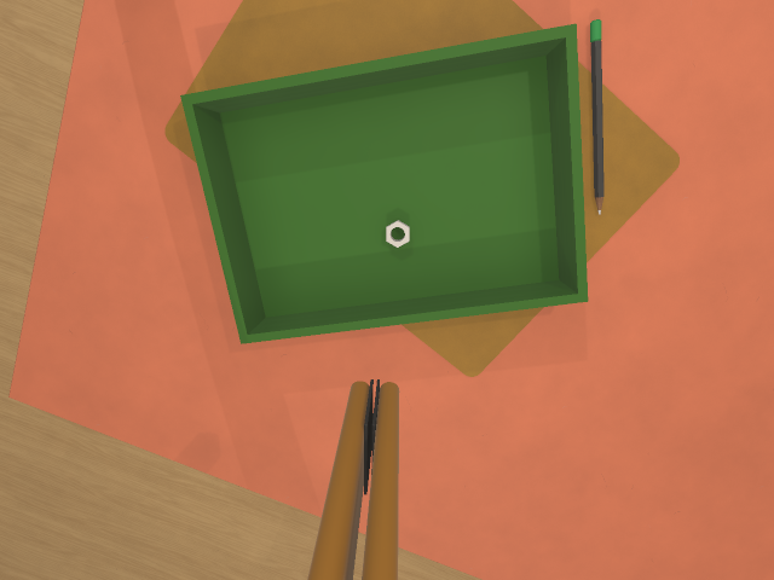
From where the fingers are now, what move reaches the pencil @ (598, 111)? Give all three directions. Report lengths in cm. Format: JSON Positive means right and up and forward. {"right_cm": 15.8, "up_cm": 10.3, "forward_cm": 26.5}
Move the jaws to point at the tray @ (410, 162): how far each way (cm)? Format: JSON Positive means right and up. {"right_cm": 1.4, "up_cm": 6.6}
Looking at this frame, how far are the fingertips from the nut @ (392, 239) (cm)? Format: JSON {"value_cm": 26.2}
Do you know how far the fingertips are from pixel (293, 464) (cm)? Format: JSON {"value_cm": 37.1}
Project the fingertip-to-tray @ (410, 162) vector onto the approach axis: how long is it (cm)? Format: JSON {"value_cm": 27.3}
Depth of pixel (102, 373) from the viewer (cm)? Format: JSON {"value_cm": 43.6}
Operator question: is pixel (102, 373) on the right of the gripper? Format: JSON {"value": false}
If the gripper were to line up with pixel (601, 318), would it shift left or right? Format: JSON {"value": "right"}
